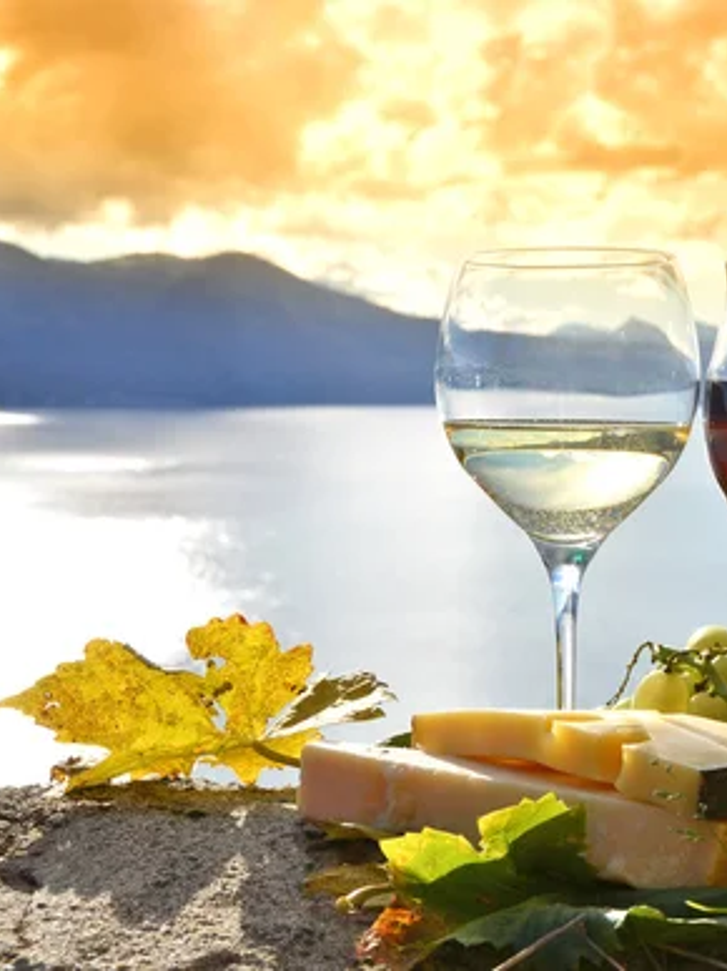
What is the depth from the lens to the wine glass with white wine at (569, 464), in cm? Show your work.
Edges: (566, 247), (566, 709)
Actual size parallel to the image plane ≈ 15.5 cm
Apparent size = 709 - 247 = 462 px
Focal length ≈ 1910 px
Distance from the camera = focal length · actual size / apparent size = 1910 · 15.5 / 462 = 64.1 cm
